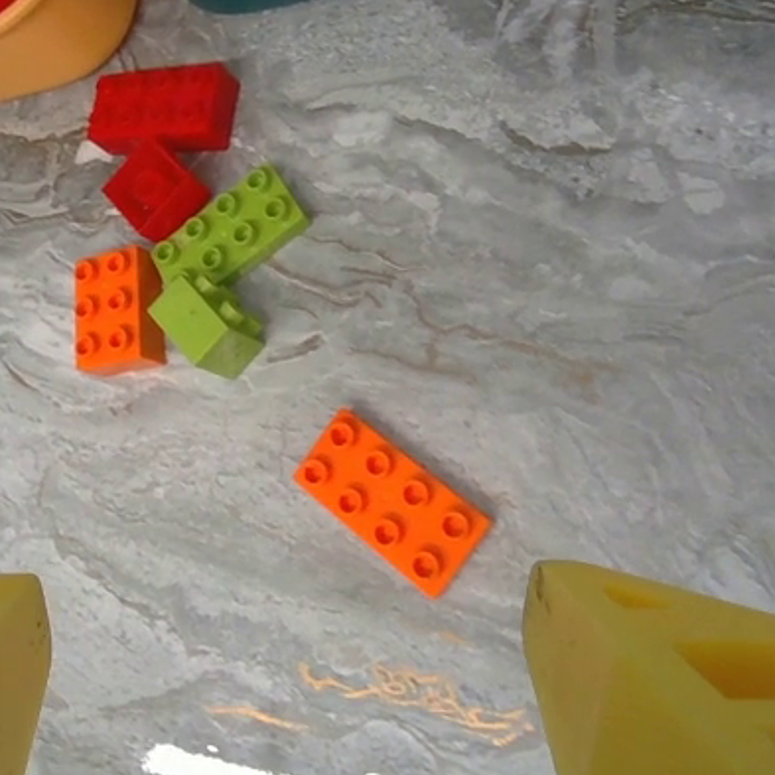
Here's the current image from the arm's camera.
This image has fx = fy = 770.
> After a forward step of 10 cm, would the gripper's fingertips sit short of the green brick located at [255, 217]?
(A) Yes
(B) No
A
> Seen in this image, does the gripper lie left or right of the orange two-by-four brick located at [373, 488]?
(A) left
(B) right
A
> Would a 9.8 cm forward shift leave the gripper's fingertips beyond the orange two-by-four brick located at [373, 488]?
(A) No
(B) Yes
A
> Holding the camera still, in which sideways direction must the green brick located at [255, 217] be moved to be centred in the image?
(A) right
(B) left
A
